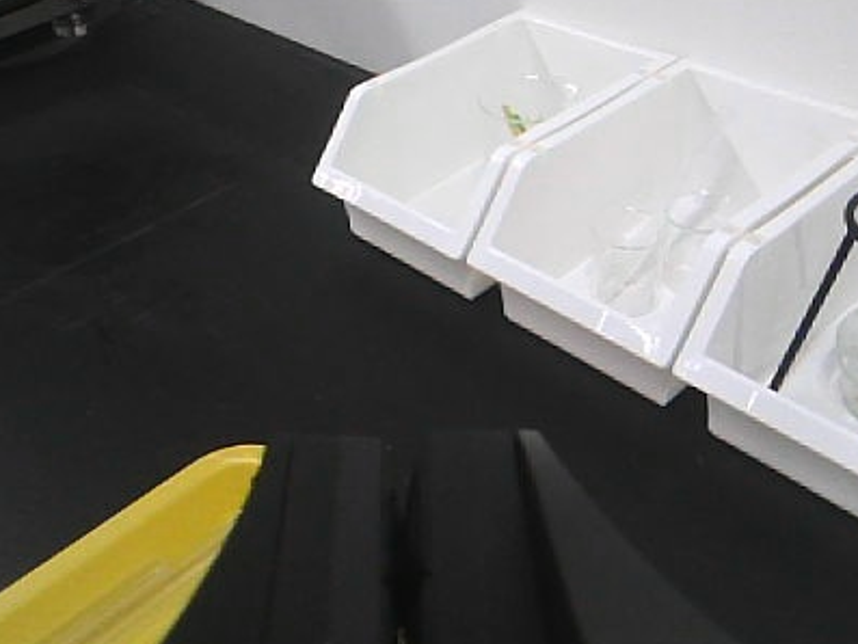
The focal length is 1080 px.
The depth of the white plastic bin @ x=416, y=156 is 0.840 m.
